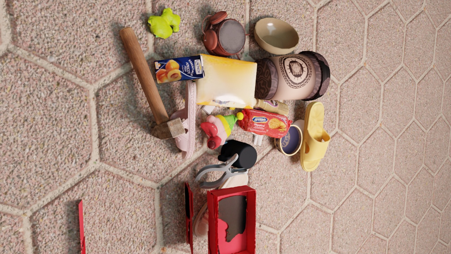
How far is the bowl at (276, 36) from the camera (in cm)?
105.9
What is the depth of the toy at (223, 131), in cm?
100.5
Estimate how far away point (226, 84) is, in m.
0.93
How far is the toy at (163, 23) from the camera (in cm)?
87.6
